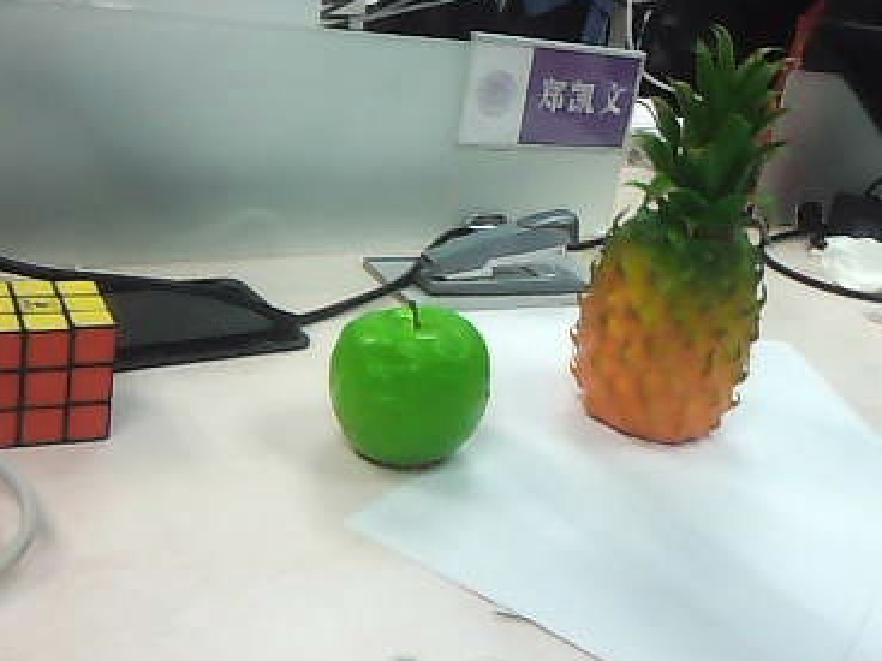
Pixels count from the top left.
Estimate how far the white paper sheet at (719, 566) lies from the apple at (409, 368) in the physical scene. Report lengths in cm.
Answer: 16.9 centimetres
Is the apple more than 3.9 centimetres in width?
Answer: Yep
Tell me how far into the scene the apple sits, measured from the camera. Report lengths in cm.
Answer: 50.6 centimetres
